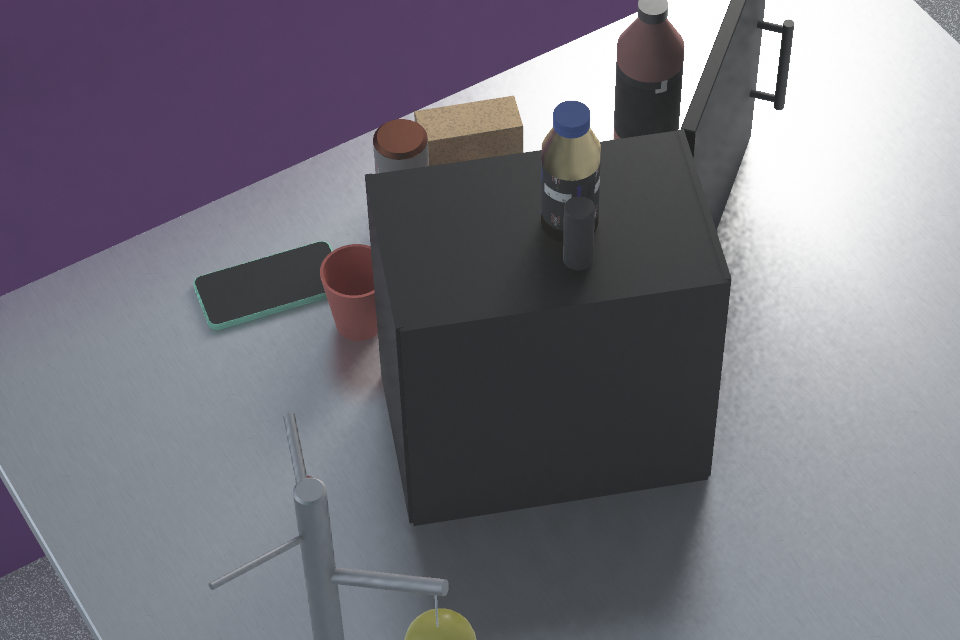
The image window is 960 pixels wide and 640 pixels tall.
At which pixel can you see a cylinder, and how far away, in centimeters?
(578, 233), 189.7 centimeters

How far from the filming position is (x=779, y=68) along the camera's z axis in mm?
2279

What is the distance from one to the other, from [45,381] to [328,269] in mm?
293

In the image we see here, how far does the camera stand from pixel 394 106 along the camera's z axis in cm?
287.0

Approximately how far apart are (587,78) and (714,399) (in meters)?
0.543

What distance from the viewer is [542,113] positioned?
2.442 meters

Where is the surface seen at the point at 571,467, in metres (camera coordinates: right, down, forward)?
(0.082, 0.133, 2.093)

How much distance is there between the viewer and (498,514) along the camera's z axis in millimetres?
2127

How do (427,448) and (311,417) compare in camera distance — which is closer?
(427,448)

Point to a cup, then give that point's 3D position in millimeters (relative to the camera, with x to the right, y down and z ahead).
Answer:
[351,291], at (-125, -28, 2268)

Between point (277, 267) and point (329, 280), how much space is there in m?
0.093

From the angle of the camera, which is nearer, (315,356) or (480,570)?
(480,570)

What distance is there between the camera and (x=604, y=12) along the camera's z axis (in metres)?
2.966

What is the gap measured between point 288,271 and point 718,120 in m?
0.458

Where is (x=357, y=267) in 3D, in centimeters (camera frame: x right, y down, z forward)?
(-11.9, -5.1, 224.8)

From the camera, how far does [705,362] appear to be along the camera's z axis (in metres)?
2.005

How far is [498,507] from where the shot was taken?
2.122 metres

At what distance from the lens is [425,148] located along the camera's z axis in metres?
2.240

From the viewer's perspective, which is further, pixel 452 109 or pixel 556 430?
pixel 452 109
